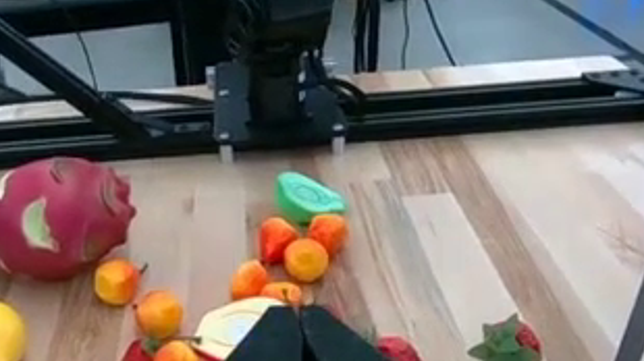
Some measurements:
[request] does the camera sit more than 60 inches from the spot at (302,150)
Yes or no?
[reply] No
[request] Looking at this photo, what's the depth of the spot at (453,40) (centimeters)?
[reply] 357.4 centimeters
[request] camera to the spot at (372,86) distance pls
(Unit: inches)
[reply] 30.7 inches
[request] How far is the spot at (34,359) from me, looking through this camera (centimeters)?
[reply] 40.9 centimeters
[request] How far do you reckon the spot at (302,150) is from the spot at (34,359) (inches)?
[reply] 13.2 inches
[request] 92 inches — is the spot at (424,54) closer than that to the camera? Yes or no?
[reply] No
